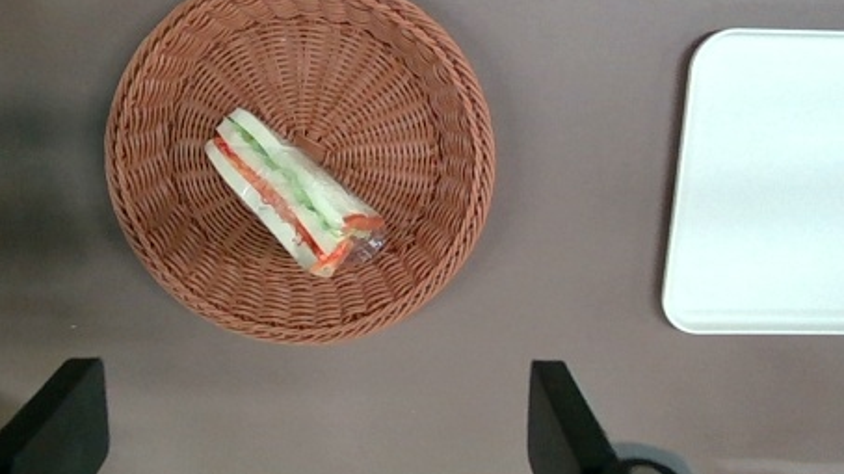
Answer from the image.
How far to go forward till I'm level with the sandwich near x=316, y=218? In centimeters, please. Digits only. 32.5
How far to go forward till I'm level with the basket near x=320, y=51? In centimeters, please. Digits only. 41.2
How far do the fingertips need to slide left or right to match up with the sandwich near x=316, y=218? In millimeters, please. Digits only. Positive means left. +27
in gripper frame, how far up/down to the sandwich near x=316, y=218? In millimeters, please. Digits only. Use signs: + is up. -56
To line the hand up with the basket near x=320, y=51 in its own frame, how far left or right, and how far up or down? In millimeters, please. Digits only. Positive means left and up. [+29, +54]
